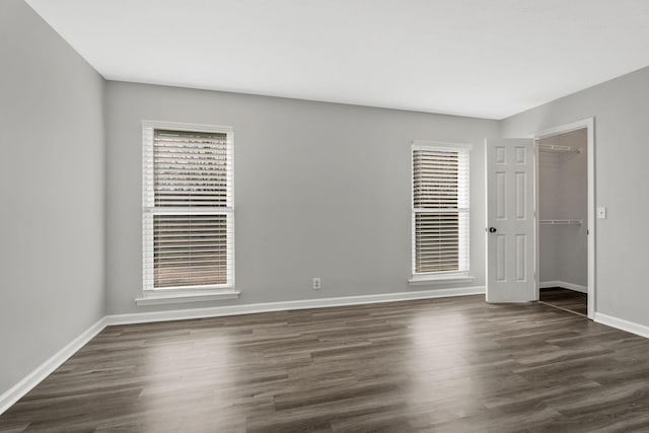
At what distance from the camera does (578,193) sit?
5.07m

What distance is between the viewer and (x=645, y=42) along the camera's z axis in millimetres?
2666

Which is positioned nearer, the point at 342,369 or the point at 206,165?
the point at 342,369

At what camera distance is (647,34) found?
2557mm

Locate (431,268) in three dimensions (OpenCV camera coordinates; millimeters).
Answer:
(1561, 754, 4621)

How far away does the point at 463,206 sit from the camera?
4754mm

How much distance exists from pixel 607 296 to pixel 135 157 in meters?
5.44

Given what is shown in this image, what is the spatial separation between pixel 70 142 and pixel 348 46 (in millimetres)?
2558

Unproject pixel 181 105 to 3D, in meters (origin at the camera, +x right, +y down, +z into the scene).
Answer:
(-1.65, -1.27, 3.65)

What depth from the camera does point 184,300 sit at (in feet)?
12.1

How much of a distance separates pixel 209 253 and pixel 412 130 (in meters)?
3.19

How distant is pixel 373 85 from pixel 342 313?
2.71 metres

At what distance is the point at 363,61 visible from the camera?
304 cm

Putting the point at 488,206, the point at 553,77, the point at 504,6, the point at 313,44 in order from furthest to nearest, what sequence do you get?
the point at 488,206 → the point at 553,77 → the point at 313,44 → the point at 504,6

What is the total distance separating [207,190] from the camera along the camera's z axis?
3.76m

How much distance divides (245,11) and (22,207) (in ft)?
6.82

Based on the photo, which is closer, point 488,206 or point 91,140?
point 91,140

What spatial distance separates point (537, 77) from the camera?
3.41 m

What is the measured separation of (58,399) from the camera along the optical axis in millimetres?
2090

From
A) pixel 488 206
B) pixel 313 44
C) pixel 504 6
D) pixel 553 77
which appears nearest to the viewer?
pixel 504 6

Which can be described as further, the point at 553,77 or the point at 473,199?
the point at 473,199

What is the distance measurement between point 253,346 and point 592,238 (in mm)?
3902

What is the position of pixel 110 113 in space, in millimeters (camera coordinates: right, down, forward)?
(-2335, -1126, 3449)
